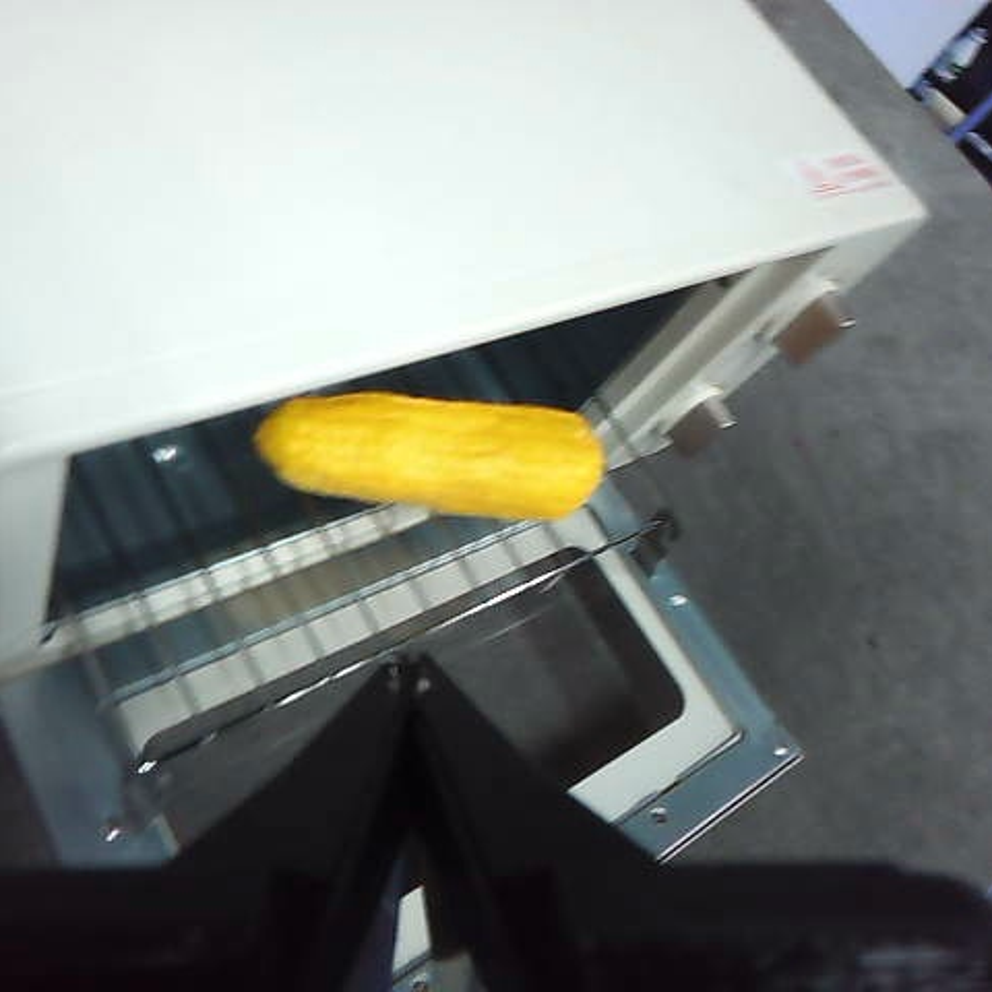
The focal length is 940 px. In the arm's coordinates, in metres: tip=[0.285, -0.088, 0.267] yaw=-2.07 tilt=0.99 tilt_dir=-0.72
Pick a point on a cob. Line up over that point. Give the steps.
Cob: pixel (432, 457)
Going straight down, the gripper lands at: (170, 979)
Gap right in the picture ≈ 0.046 m
Gap up in the picture ≈ 0.135 m
Picture right, in the arm's axes = (cos(yaw), sin(yaw)) = (cos(-2.07), sin(-2.07)) = (-0.479, -0.878)
Picture up, in the arm's axes = (-sin(yaw), cos(yaw)) = (0.878, -0.479)
Move = gap right × picture right + gap up × picture up = 0.046 × (-0.479, -0.878) + 0.135 × (0.878, -0.479) = (0.096, -0.105) m
Target = tip + move = (0.285, -0.088) + (0.096, -0.105) = (0.381, -0.193) m
Distance to move = √(0.096² + (-0.105)²) = 0.142 m
Lined up before moving (within 0.02 m)? 0.142 ≥ 0.02, so no
